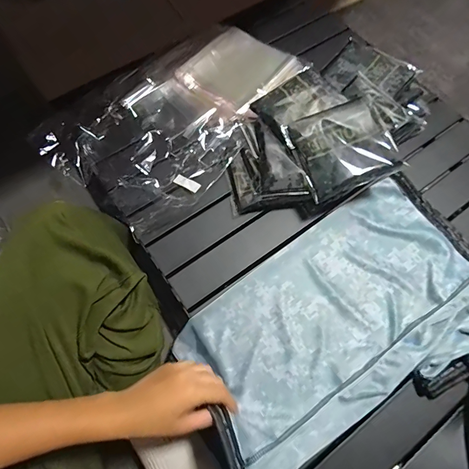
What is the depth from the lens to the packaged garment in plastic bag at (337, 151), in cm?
51.7
